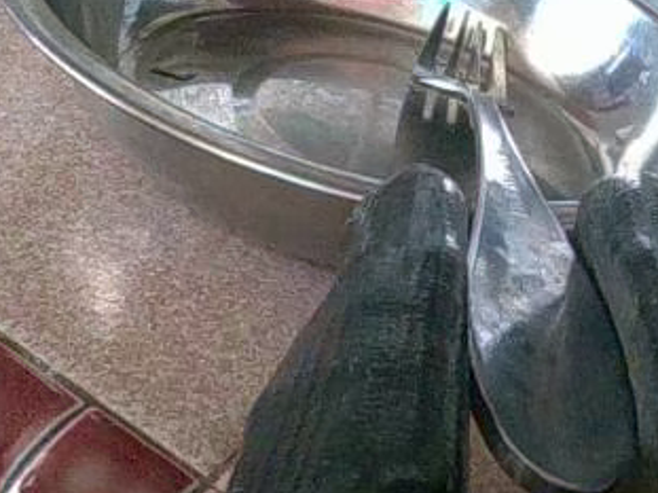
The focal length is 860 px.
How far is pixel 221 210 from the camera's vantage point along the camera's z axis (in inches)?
5.84

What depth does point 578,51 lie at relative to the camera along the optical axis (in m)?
0.23

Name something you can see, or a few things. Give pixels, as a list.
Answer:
- metal fork (468,98)

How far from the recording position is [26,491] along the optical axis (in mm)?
108

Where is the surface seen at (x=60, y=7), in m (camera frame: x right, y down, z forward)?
(-0.048, -0.043, 0.158)

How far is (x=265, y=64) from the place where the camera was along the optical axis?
22.0cm

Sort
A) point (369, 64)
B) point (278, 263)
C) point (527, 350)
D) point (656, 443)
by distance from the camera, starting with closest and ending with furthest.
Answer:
point (656, 443)
point (527, 350)
point (278, 263)
point (369, 64)

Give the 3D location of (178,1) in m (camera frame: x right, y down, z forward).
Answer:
(-0.036, -0.059, 0.206)

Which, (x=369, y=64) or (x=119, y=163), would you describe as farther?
(x=369, y=64)

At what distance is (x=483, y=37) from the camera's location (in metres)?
0.23

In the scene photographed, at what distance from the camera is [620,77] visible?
0.21m

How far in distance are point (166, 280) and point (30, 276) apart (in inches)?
0.75

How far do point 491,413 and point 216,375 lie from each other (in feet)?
0.18

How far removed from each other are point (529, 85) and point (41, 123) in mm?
130

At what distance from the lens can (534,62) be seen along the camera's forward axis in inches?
9.10

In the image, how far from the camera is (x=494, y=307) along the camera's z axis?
0.296 ft

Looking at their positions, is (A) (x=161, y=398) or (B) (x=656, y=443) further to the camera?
(A) (x=161, y=398)
